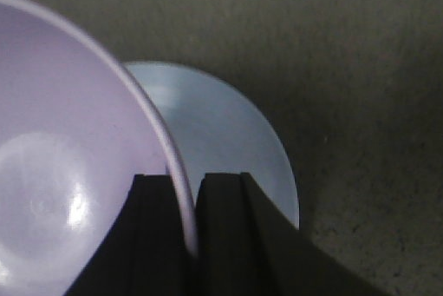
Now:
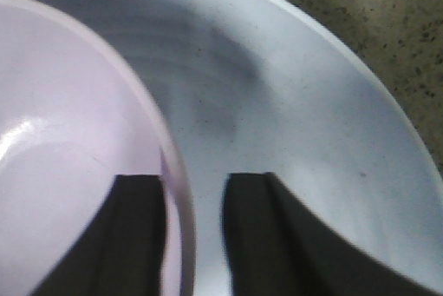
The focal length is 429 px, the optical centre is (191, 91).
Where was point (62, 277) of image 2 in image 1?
on the gripper
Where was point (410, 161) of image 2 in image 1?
[276, 151]
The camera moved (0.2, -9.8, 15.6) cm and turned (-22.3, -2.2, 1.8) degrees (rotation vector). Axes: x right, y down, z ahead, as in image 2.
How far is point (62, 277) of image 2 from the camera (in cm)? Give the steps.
Match in image 1: it moves with the camera, so can't triangulate
Depth by eye ~ 7.2 cm
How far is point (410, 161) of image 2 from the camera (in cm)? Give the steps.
Match in image 1: (276, 151)
Lens distortion: small
Without the rotation = (276, 151) rotated by (22.3, 2.2, -1.8) degrees = (295, -22)
Disparity in y = -22 - 161 = -183 px
Pixels from centre = -22 - 91 = -113 px
Depth = (focal length * move down - pixels from centre * move ahead) / disparity = (429 * (-9.8) - (-113) * 15.6) / (-183) = (-4204.2 - (-1762.8)) / (-183) = -2441.4 / (-183) = 13.3 cm
